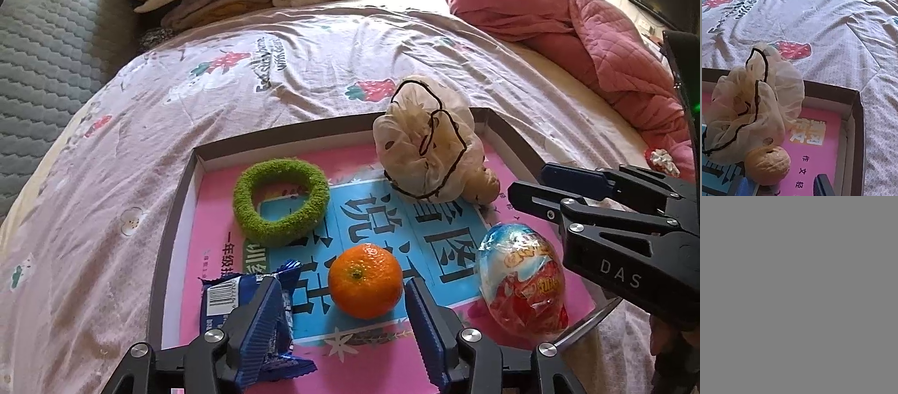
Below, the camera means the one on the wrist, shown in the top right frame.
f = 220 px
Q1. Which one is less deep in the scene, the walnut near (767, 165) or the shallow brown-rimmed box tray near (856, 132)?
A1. the walnut

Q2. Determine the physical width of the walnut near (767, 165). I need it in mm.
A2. 34 mm

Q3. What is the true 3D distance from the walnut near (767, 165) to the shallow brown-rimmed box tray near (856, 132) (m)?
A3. 0.083 m

